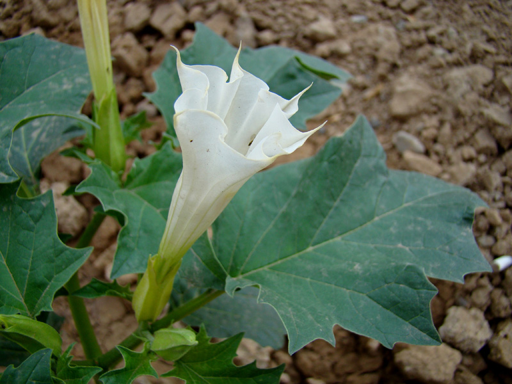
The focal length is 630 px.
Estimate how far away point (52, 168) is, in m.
0.286
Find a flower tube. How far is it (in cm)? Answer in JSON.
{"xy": [214, 161], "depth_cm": 14.9}
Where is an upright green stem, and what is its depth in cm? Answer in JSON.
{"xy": [79, 301], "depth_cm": 22.1}
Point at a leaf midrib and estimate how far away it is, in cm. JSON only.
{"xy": [338, 237], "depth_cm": 21.1}
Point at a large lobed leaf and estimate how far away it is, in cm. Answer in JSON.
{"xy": [344, 243], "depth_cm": 20.9}
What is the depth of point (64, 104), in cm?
21.3
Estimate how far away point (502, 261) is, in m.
0.252
